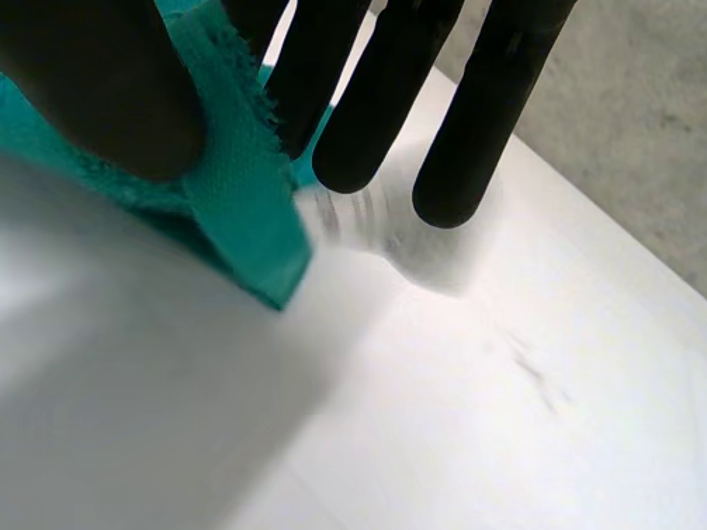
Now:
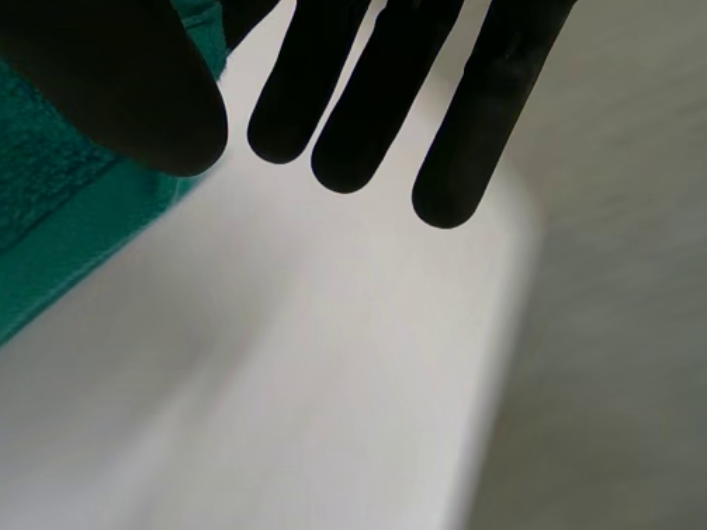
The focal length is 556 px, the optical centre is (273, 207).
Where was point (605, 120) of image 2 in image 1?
out of view
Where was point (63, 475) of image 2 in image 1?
out of view
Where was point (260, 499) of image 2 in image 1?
out of view
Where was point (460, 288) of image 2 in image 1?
out of view
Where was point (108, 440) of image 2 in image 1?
out of view
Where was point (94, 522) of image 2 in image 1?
out of view
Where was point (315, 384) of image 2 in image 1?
out of view
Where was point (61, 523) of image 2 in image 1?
out of view
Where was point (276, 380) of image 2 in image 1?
out of view
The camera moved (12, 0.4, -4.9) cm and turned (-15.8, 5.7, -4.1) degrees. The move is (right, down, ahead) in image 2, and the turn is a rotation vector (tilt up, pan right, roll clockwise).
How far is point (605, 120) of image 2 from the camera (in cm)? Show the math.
Match in image 1: out of view, so can't triangulate
Depth ≈ 57.5 cm
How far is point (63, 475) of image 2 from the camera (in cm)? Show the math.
Match in image 1: out of view, so can't triangulate
Depth ≈ 23.2 cm
